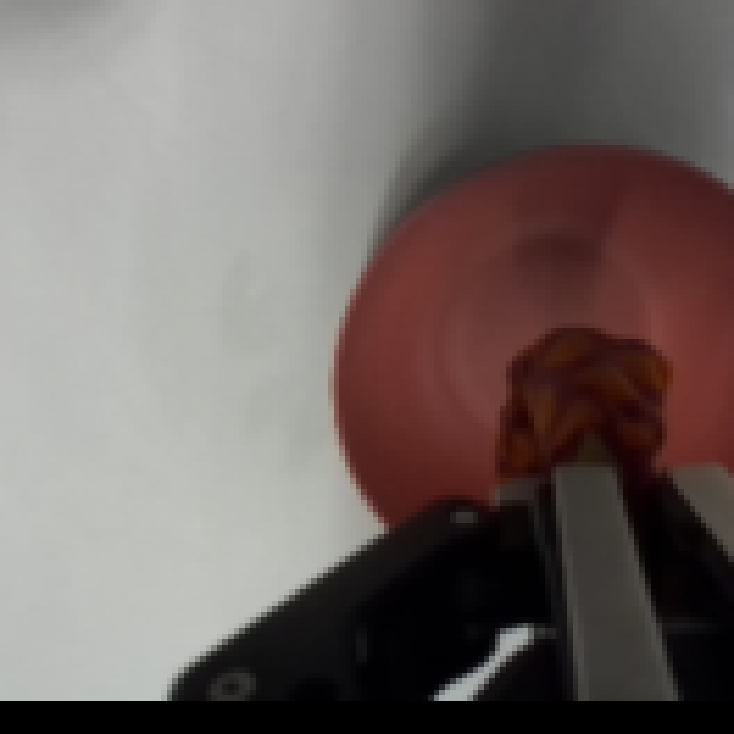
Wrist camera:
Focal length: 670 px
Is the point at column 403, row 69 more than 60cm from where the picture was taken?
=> No
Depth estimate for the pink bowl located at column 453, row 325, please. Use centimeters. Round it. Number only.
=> 29
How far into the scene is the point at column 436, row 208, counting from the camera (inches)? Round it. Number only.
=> 9
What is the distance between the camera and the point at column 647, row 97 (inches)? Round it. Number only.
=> 10
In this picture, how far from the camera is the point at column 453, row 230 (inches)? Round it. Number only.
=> 10
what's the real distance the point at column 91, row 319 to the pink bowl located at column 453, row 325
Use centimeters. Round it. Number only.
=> 16
